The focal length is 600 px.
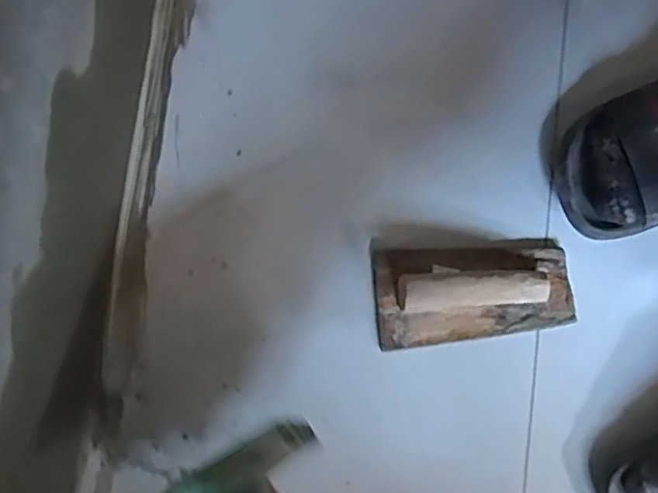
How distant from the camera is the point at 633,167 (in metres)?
0.46

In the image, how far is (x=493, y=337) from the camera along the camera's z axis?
0.47 metres

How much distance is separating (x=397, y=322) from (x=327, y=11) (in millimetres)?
274

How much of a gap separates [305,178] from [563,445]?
290 mm

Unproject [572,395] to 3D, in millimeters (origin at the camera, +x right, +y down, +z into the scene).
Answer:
(189, 116, 470)

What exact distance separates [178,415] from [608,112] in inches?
16.21

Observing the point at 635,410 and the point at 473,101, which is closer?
the point at 635,410

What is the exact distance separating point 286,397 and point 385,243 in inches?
5.69

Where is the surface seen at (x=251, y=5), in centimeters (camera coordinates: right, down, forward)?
(-6.6, -20.6, 51.6)

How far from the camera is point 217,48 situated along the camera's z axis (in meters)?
0.51

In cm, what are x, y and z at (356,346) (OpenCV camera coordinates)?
(2.2, 8.0, 47.8)

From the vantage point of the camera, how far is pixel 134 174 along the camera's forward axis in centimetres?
49.3

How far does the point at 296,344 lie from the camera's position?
47.3 cm

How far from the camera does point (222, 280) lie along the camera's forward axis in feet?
1.56

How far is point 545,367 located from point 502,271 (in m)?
0.09

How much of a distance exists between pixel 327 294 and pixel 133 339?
0.15 m

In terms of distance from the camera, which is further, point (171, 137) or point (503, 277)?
point (171, 137)

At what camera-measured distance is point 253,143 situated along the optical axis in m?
0.50

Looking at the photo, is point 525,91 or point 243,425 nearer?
point 243,425

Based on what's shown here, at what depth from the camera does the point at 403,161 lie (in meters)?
0.51

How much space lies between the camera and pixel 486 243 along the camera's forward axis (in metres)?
0.49
